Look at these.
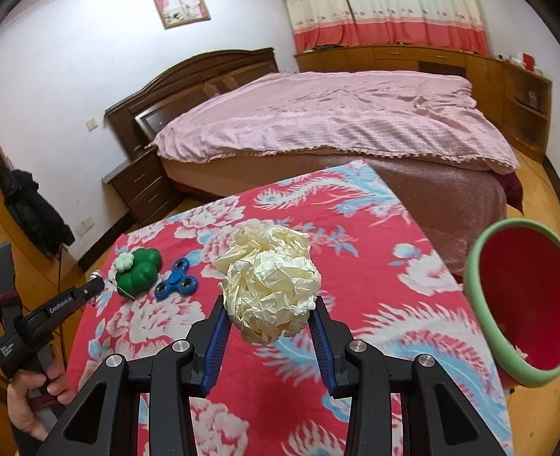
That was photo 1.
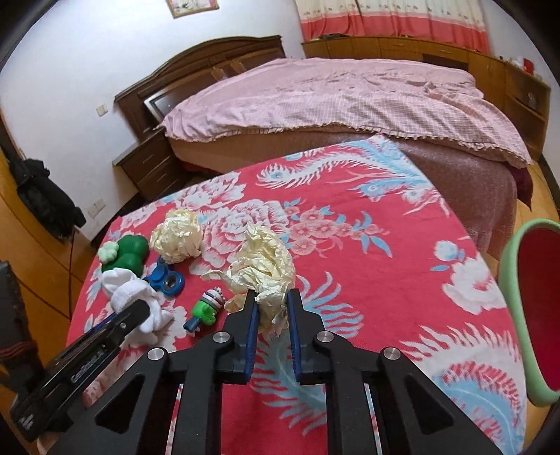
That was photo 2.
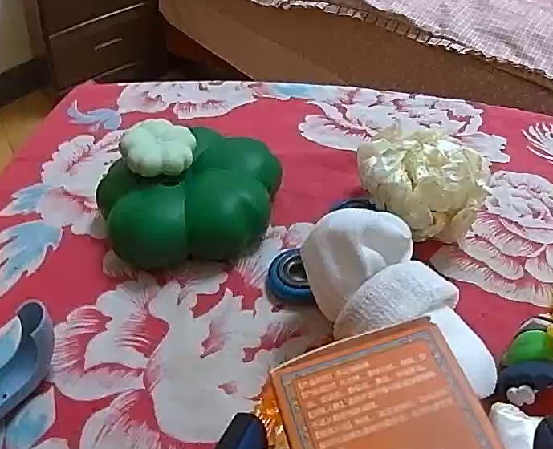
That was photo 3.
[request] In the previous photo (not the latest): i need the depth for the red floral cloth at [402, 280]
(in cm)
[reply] 14.6
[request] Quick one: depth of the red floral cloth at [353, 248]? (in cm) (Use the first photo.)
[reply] 26.2
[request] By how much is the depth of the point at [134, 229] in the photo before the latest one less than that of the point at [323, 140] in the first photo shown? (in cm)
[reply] 39.2
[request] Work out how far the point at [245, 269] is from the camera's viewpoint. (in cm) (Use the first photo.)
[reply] 11.0
